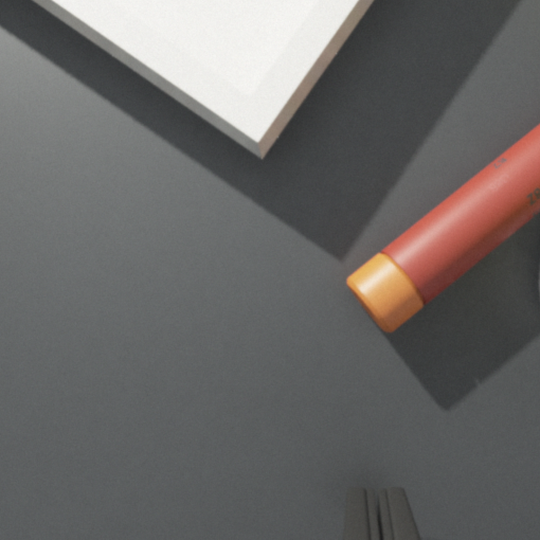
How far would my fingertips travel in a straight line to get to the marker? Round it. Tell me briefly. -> I estimate 3 inches.
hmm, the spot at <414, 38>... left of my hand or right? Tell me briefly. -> Right, I think.
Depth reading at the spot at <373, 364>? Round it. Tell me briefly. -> That's 6 inches.
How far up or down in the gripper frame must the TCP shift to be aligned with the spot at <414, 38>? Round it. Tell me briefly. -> Move 5 inches up.
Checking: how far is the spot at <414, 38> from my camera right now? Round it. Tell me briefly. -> Close to 6 inches.
